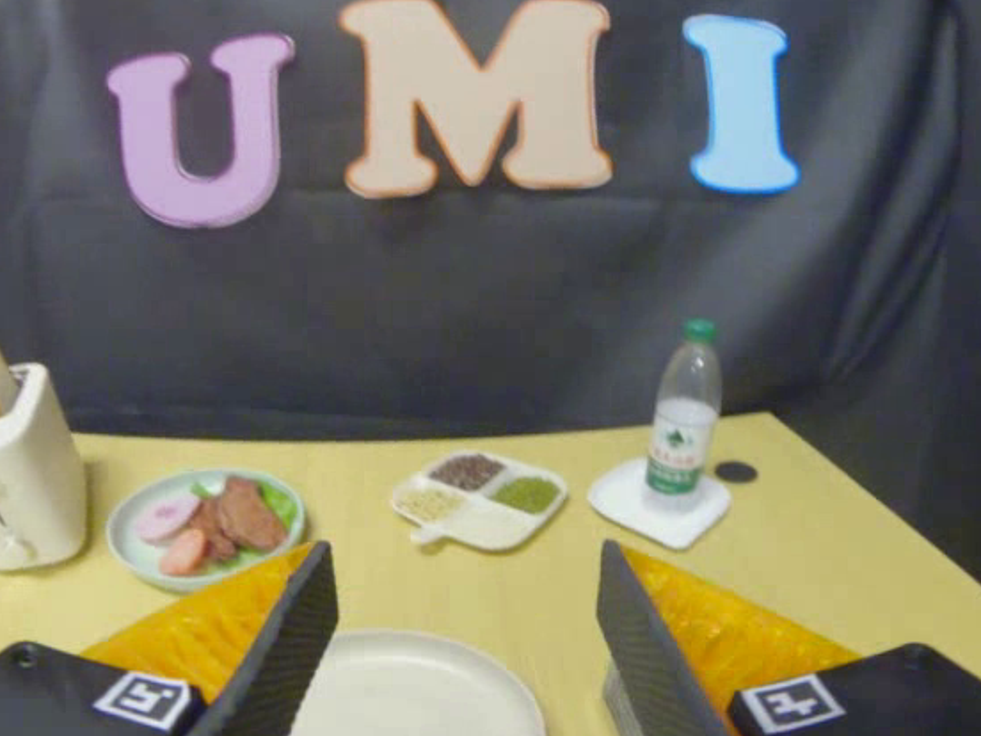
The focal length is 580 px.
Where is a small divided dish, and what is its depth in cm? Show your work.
Pixel: (482, 498)
Edge pixels: (393, 491), (558, 508)
Apparent size = sqrt((558 - 393)^2 + (508 - 491)^2) = 166 px
True size ≈ 17.7 cm
Depth = focal length * true size / apparent size = 580 * 17.7 / 166 = 61.8 cm
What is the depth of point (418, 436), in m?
0.887
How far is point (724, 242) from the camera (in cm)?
83.8
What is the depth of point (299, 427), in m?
0.867
